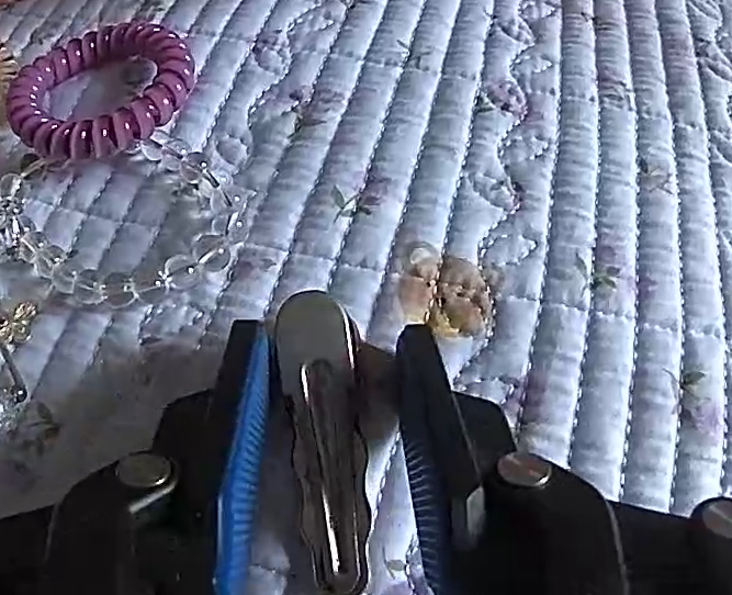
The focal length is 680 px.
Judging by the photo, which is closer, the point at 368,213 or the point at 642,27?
the point at 368,213

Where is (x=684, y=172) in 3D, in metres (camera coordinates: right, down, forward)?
(0.082, -0.029, 0.158)

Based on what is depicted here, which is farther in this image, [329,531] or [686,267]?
[686,267]

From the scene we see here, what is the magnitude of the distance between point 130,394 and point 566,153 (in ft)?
0.38

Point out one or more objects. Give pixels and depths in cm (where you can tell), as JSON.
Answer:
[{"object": "small pale gold ornament", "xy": [451, 291], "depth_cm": 14.2}, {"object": "purple spiral hair tie", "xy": [29, 99]}, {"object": "silver metal hair clip", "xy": [325, 450], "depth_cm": 11.6}]

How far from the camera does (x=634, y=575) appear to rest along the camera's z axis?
0.234 feet

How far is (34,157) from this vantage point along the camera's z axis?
163 millimetres

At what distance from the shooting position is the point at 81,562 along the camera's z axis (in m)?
0.07

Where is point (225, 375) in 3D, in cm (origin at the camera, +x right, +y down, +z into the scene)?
(-2.2, 1.3, 10.4)

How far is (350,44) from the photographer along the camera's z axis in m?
0.18

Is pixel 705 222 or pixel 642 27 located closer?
pixel 705 222

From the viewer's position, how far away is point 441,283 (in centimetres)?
14.3

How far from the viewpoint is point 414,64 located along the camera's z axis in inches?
7.00

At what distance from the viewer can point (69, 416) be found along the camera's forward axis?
129 millimetres

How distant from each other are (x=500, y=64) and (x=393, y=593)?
0.453 feet

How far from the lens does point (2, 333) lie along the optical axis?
13.8 cm

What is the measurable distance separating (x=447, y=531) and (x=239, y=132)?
12.0 cm

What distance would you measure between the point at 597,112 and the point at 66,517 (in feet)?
0.51
